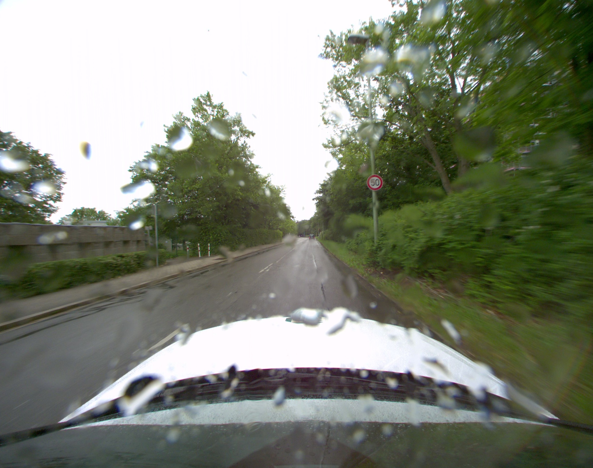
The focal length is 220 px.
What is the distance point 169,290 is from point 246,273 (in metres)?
2.89

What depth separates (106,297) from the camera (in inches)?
242

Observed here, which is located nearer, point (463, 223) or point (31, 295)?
point (463, 223)

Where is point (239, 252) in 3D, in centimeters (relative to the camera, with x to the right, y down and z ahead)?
(-548, 177, 1979)

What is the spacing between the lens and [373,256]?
316 inches

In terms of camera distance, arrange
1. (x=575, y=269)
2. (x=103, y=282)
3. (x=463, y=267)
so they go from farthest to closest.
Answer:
1. (x=103, y=282)
2. (x=463, y=267)
3. (x=575, y=269)

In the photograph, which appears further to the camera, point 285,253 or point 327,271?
point 285,253

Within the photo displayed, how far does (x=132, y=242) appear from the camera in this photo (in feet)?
35.7

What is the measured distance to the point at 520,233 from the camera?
9.81ft

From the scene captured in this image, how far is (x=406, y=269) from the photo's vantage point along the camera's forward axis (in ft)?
19.2

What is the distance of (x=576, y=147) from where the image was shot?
13.6 ft

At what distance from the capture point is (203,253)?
18.9 m

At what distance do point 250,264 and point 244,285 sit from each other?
542 centimetres

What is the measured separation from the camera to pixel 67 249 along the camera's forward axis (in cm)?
794

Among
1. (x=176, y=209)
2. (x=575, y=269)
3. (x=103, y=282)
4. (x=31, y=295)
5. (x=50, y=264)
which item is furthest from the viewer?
(x=176, y=209)

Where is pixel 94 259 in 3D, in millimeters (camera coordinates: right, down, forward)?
(-7470, 953, 8042)

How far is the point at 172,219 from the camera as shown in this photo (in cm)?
2064

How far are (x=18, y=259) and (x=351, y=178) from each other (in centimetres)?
1092

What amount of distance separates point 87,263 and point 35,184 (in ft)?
81.8

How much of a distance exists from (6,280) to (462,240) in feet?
34.9

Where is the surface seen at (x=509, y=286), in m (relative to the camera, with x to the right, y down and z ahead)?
(3.10, 0.79, 3.30)

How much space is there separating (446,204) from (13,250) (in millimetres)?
11808
